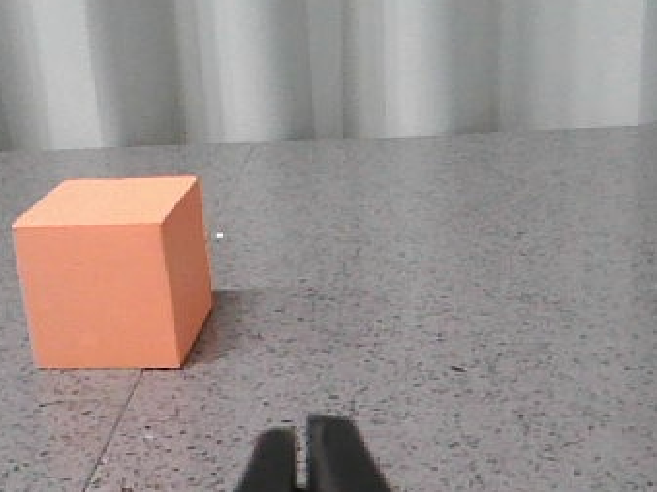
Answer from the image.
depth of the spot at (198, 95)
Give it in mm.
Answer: 728mm
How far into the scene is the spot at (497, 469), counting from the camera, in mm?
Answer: 305mm
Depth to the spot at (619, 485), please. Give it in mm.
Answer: 294mm
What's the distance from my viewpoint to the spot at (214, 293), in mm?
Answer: 450mm
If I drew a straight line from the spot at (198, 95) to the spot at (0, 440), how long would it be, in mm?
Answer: 435mm
